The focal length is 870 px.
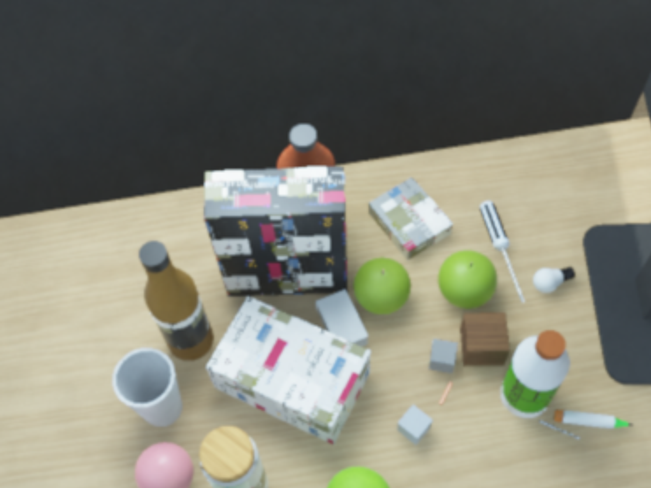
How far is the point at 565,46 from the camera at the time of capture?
1289 millimetres

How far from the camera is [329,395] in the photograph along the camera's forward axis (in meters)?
0.99

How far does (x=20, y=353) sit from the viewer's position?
1.10m

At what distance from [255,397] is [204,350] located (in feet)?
0.34

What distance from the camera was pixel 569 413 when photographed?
1026mm

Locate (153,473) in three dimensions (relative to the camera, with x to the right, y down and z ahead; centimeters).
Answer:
(-19.1, 25.5, 95.5)

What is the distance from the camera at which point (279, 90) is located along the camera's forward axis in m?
1.27

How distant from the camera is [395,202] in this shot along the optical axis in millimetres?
1158

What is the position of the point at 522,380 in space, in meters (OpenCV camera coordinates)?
(0.214, 0.149, 0.955)

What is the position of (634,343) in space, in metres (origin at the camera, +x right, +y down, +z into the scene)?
(0.375, 0.121, 1.070)

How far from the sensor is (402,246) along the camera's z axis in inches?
44.60

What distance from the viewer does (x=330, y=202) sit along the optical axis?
955 millimetres

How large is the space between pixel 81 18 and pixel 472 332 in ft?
2.03

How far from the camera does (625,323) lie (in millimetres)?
1083
